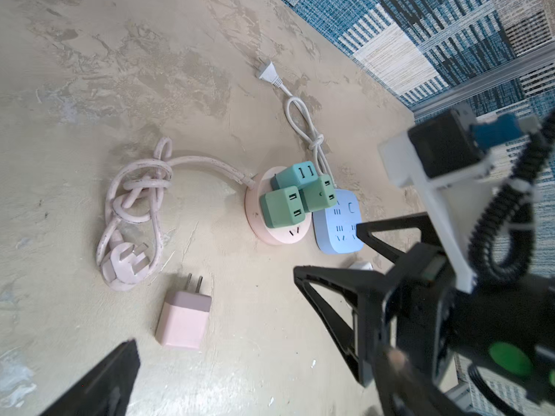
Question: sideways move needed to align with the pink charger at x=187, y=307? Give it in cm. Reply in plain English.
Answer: From here, 6.3cm left.

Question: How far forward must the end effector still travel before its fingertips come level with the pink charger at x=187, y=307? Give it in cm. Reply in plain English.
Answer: 10.4cm.

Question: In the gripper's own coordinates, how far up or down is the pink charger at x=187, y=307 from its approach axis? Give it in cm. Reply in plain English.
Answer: It's 11.5cm down.

